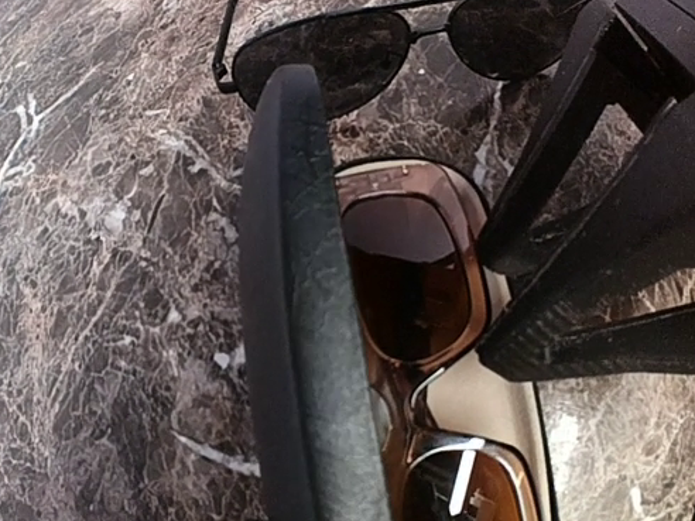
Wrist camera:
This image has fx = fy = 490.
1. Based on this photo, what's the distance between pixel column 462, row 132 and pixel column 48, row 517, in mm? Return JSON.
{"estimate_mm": 220}
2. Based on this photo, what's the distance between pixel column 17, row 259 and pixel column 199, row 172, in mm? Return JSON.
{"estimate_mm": 95}
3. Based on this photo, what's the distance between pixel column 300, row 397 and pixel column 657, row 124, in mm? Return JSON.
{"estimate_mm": 70}
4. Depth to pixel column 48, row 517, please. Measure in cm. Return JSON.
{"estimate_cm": 14.3}
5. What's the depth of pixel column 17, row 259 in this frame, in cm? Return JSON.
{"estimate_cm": 18.2}
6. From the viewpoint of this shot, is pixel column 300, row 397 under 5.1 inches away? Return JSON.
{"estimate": true}
